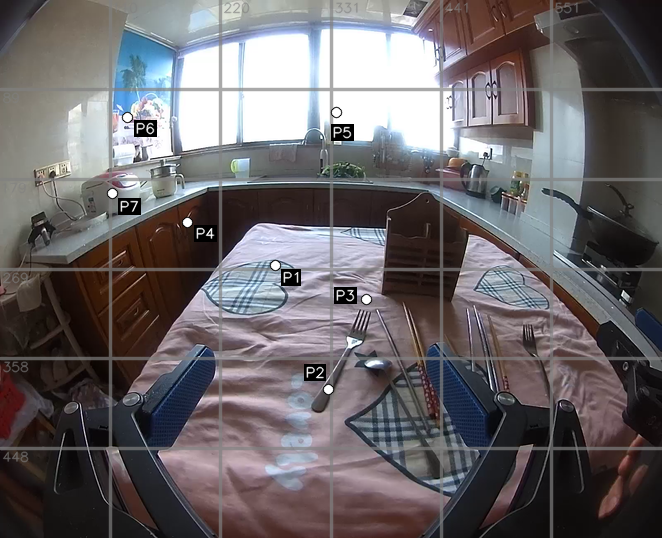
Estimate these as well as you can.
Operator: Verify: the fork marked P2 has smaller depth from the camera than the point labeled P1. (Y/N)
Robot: Y.
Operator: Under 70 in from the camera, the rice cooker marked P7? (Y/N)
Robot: Y.
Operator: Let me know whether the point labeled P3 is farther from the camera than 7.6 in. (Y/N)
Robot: Y.
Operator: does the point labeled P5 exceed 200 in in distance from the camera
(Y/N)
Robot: N.
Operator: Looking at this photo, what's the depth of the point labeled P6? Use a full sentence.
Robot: The z-distance from the camera to the point labeled P6 is 49.3 in.
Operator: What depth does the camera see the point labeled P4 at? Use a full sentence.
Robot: From the viewpoint of this photo, the point labeled P4 is 52.0 in away.
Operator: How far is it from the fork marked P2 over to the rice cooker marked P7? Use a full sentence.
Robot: distance from the fork marked P2 to the rice cooker marked P7 is roughly 49.0 in
